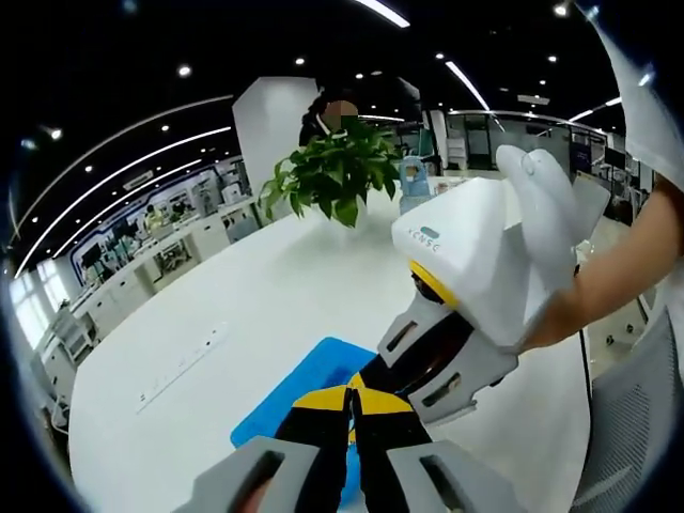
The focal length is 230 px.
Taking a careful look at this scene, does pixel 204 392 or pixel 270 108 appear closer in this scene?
pixel 204 392

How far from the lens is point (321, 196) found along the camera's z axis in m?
0.520

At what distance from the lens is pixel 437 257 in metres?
0.073

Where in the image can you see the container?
(305, 391)

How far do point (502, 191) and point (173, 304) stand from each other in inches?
31.17

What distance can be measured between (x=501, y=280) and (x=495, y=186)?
3.9 centimetres

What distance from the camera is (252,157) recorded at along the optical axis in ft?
8.662

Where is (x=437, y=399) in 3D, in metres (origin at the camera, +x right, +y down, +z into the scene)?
(0.049, 0.073, 0.111)

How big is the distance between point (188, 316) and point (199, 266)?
394 mm

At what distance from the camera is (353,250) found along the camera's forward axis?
1.911ft

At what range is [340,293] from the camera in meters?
0.431

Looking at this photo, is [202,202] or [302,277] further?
[202,202]

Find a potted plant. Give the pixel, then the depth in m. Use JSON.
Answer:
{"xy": [337, 171], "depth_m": 0.444}

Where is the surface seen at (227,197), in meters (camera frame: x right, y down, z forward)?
(-1.802, -1.111, 2.726)

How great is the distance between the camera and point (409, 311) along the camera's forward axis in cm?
15.2

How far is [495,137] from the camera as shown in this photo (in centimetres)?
384.0

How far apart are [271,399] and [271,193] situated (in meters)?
0.490

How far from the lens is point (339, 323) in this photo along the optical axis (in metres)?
0.360

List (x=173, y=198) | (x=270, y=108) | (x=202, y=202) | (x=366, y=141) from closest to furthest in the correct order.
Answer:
(x=366, y=141)
(x=270, y=108)
(x=202, y=202)
(x=173, y=198)
